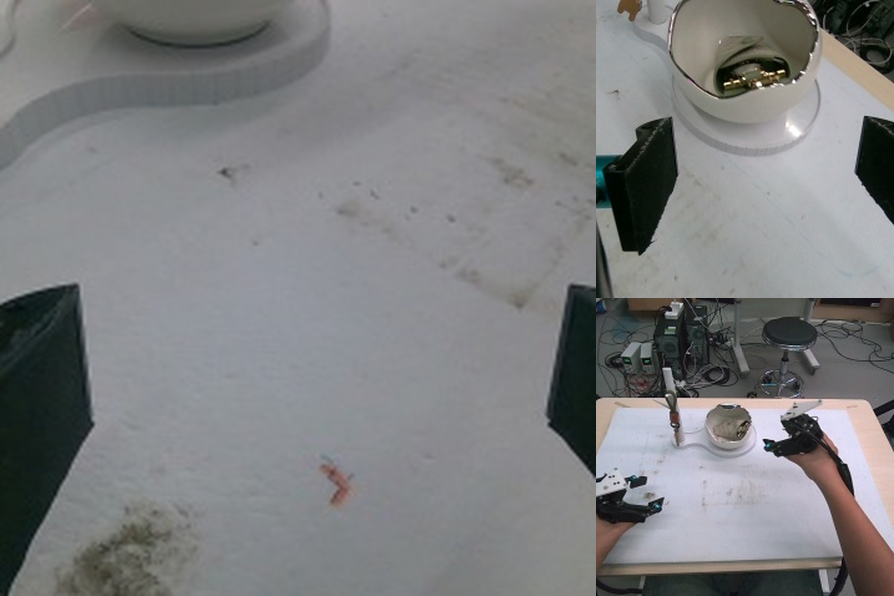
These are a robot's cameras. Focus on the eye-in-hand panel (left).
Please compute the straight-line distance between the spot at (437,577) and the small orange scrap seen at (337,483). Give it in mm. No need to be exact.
31 mm
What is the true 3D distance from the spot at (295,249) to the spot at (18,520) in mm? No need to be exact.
154 mm
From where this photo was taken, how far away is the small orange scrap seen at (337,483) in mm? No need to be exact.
156 mm
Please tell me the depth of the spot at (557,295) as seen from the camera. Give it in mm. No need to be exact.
213 mm
